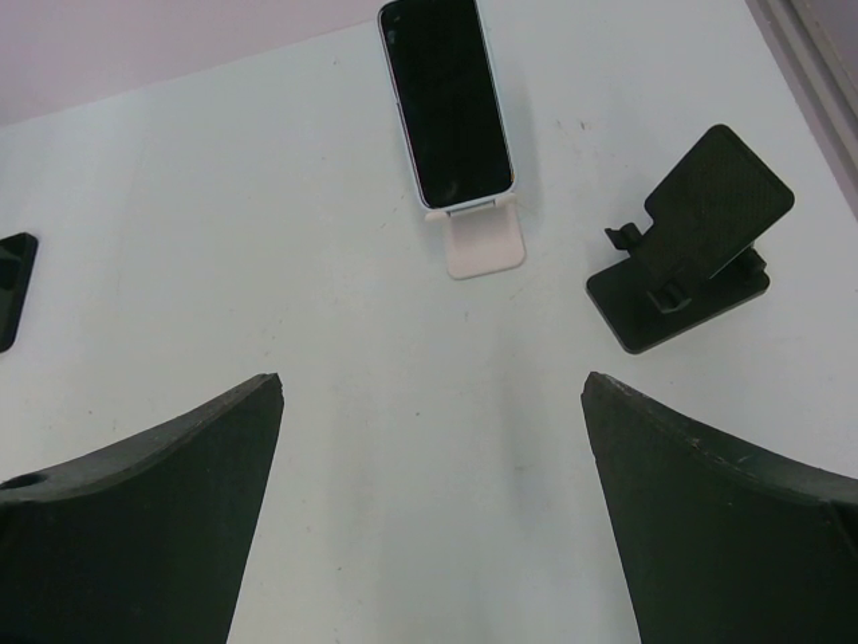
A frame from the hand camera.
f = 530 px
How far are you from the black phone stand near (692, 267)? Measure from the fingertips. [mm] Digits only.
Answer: 236
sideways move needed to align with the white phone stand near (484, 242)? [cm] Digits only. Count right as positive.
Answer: 4.3
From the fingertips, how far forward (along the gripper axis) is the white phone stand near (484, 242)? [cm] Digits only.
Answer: 25.5
